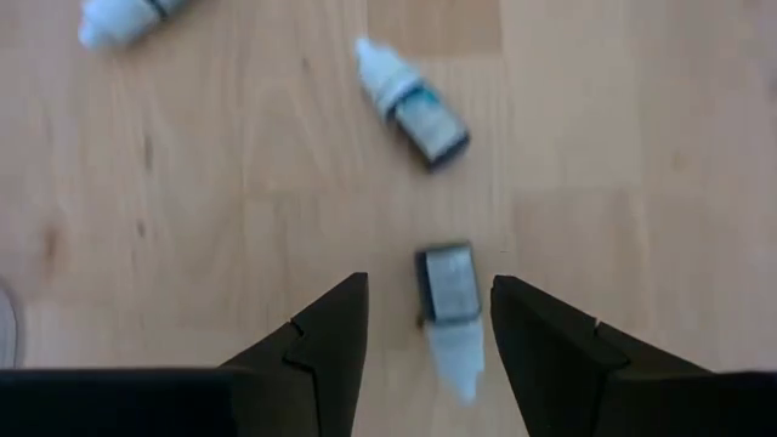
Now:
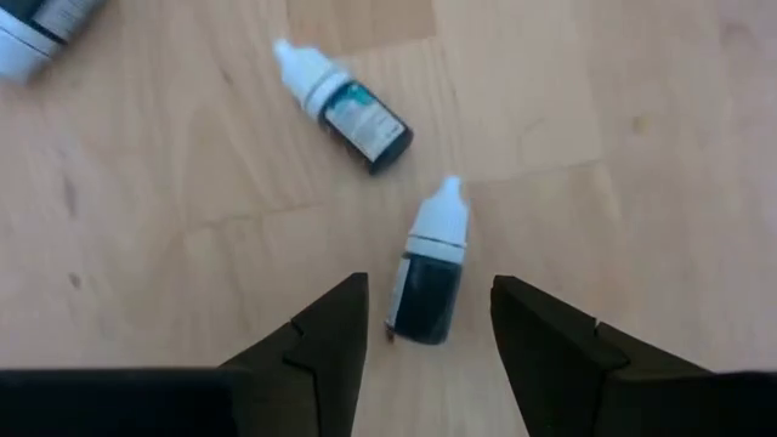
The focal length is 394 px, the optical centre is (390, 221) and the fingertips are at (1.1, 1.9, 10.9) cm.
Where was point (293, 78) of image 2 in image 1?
[369, 74]
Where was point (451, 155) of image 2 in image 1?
[500, 164]
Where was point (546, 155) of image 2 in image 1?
[586, 176]
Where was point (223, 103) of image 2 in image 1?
[299, 88]
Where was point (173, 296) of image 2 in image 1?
[226, 256]
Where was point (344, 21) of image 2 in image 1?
[418, 29]
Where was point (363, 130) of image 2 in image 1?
[428, 130]
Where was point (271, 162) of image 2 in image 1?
[334, 146]
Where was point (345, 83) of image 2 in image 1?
[417, 85]
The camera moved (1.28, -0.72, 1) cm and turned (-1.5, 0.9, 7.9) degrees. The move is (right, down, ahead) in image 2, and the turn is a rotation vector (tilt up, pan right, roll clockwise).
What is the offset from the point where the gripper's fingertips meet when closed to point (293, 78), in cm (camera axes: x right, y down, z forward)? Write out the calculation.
Match in image 1: (369, 74)
Lens distortion: small
Corrected for the turn = (369, 74) rotated by (1.5, -0.9, -7.9) degrees = (342, 67)
Shift in x = 342 - 293 = 49 px
Pixels from centre = 342 - 390 = -48 px
Depth = (focal length * move right - pixels from centre * move ahead) / shift = (394 * 1.28 - (-48) * 1) / 49 = (504.32 - (-48)) / 49 = 552.32 / 49 = 11.3 cm
Right of the camera = (x - centre x) * depth / focal length = (293 - 390) * 11.3 / 394 = -2.8 cm
Down from the camera = (y - centre y) * depth / focal length = (78 - 221) * 11.3 / 394 = -4.1 cm
From the fingertips = (right, down, depth) - fingertips = (-2.8, -4.1, 11.3) - (1.1, 1.9, 10.9) = (-3.9, -6.0, 0.4) cm
Between the fingers? no
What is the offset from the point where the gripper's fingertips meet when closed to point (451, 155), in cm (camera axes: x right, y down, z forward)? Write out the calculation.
Match in image 1: (500, 164)
Lens distortion: small
Corrected for the turn = (500, 164) rotated by (1.5, -0.9, -7.9) degrees = (484, 140)
Shift in x = 484 - 451 = 33 px
Pixels from centre = 484 - 390 = 94 px
Depth = (focal length * move right - pixels from centre * move ahead) / shift = (394 * 1.28 - 94 * 1) / 33 = (504.32 - 94) / 33 = 410.32 / 33 = 12.4 cm
Right of the camera = (x - centre x) * depth / focal length = (451 - 390) * 12.4 / 394 = 1.9 cm
Down from the camera = (y - centre y) * depth / focal length = (155 - 221) * 12.4 / 394 = -2.1 cm
From the fingertips = (right, down, depth) - fingertips = (1.9, -2.1, 12.4) - (1.1, 1.9, 10.9) = (0.8, -4.0, 1.5) cm
Between the fingers? no
